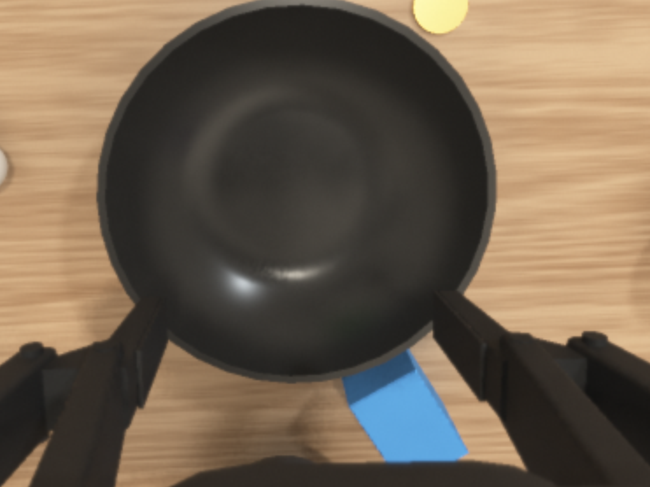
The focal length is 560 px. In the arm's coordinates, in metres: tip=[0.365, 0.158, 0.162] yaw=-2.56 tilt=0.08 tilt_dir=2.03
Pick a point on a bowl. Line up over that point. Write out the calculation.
Bowl: at (296, 188)
Where the gripper would land: (287, 229)
Offset right in the picture ≈ 0.004 m
Offset up in the picture ≈ 0.017 m
Picture right, in the arm's axes = (cos(yaw), sin(yaw)) = (cos(-2.56), sin(-2.56)) = (-0.836, -0.549)
Picture up, in the arm's axes = (-sin(yaw), cos(yaw)) = (0.549, -0.836)
Move = offset right × picture right + offset up × picture up = 0.004 × (-0.836, -0.549) + 0.017 × (0.549, -0.836) = (0.006, -0.016) m
Target = tip + move = (0.365, 0.158) + (0.006, -0.016) = (0.371, 0.142) m
Distance to move = √(0.006² + (-0.016)²) = 0.017 m
Lined up before the move (within 0.02 m)? 0.017 < 0.02, so yes
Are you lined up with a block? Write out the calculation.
Block: at (403, 412)
Where the gripper would land: (287, 229)
Offset right in the picture ≈ 0.043 m
Offset up in the picture ≈ -0.064 m
Picture right, in the arm's axes = (cos(yaw), sin(yaw)) = (cos(-2.56), sin(-2.56)) = (-0.836, -0.549)
Picture up, in the arm's axes = (-sin(yaw), cos(yaw)) = (0.549, -0.836)
Move = offset right × picture right + offset up × picture up = 0.043 × (-0.836, -0.549) + (-0.064) × (0.549, -0.836) = (-0.071, 0.030) m
Target = tip + move = (0.365, 0.158) + (-0.071, 0.030) = (0.294, 0.188) m
Distance to move = √((-0.071)² + 0.030²) = 0.077 m
Lined up (within 0.02 m)? 0.077 ≥ 0.02, so no
